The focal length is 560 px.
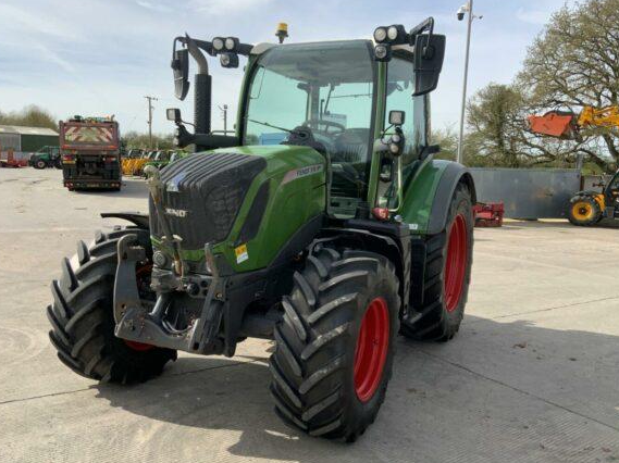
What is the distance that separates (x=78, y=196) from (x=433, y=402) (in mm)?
18458

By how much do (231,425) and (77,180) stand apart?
2001 centimetres

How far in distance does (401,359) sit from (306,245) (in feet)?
5.18

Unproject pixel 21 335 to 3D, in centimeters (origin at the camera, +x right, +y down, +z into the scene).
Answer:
(-244, 88, 475)

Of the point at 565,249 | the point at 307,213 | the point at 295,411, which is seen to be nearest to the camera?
the point at 295,411

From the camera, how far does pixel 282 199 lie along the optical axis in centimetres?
328

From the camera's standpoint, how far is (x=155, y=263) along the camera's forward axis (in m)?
3.28

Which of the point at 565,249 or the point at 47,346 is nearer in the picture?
the point at 47,346

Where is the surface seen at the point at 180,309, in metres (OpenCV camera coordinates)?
(-0.76, 0.46, 3.28)

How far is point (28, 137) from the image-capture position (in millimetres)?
75544

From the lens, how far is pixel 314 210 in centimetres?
362

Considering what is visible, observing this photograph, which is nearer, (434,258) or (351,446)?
(351,446)

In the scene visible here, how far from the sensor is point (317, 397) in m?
2.81

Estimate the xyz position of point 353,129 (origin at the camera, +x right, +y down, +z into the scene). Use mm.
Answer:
(323, -754, 4114)

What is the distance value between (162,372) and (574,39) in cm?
2625

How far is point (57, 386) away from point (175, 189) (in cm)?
174

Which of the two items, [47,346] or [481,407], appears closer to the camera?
[481,407]

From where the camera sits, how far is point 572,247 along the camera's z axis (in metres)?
12.7

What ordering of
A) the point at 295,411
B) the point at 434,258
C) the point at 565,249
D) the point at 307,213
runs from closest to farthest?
the point at 295,411 → the point at 307,213 → the point at 434,258 → the point at 565,249

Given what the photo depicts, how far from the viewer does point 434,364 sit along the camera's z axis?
4.47m

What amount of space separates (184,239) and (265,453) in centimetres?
124

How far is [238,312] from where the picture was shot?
312 centimetres

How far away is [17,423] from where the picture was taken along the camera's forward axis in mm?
3212
